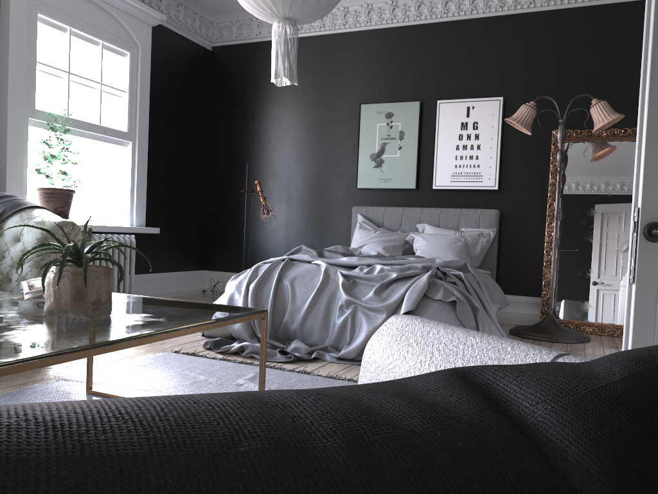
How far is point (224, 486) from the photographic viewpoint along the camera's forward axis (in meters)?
0.25

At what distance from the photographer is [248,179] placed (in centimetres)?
793

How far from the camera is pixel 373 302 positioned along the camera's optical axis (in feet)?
13.9

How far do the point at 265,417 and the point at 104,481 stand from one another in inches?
3.9

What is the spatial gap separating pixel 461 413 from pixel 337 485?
0.39ft

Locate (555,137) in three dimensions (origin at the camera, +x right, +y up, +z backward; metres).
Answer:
(2.49, 1.32, -6.27)

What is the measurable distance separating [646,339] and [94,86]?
19.2 ft

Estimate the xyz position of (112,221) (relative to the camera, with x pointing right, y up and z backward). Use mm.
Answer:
(-2626, 447, -6919)

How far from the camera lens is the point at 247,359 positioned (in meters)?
4.10

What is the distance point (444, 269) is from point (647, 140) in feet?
7.38

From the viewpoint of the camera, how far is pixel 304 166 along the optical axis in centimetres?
758

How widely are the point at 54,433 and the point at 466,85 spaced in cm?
701

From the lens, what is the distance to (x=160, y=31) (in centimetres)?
715

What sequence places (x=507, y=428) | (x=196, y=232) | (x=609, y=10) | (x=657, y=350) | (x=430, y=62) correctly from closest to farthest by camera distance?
(x=507, y=428)
(x=657, y=350)
(x=609, y=10)
(x=430, y=62)
(x=196, y=232)

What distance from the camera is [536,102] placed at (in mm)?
6398

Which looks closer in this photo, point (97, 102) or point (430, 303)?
point (430, 303)

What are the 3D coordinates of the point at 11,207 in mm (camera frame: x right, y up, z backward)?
(-2261, 363, -4063)

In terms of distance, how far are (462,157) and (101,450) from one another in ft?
22.2

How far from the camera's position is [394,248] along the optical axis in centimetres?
644

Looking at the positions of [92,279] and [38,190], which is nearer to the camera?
[92,279]

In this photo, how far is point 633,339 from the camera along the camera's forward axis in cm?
221

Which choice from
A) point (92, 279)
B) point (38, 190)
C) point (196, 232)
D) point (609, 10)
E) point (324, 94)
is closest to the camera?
point (92, 279)

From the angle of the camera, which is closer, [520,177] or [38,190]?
[38,190]
